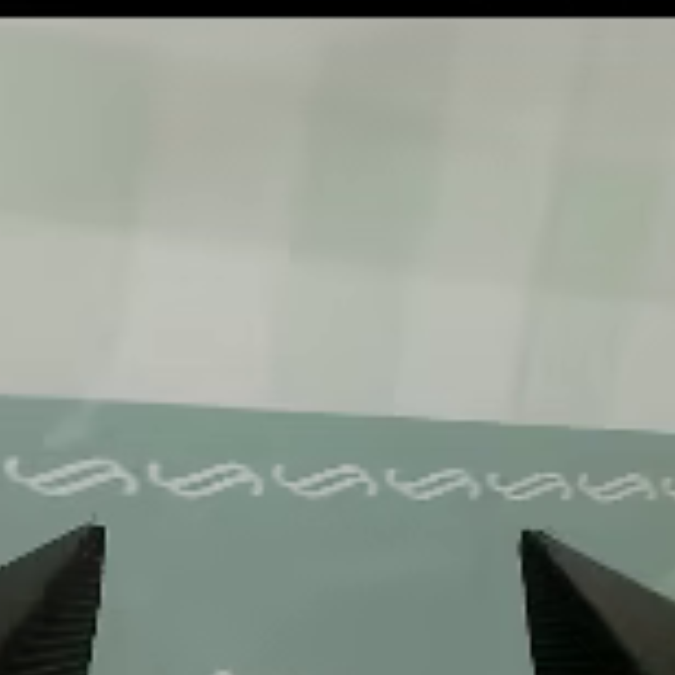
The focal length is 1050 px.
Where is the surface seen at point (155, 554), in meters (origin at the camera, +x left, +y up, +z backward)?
(0.047, -0.056, -0.267)

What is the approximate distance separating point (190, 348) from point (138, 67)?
0.222 feet

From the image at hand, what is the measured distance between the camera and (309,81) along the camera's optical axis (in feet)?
0.872

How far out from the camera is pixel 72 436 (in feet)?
0.830

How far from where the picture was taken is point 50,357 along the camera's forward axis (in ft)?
0.814

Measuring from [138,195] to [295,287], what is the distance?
0.155 feet

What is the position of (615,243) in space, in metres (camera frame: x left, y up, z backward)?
(-0.083, 0.028, -0.318)

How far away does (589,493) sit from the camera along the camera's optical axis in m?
0.331

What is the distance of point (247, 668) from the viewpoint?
0.285m

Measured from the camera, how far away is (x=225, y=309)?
26.6 centimetres

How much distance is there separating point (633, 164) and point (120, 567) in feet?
0.614

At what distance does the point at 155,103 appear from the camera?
0.821 feet

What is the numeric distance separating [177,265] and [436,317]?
76 millimetres

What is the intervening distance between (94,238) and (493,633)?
172mm

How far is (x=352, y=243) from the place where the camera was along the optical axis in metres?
0.279

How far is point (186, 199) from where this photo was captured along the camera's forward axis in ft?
0.844

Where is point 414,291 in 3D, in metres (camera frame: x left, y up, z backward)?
(-0.021, 0.013, -0.290)
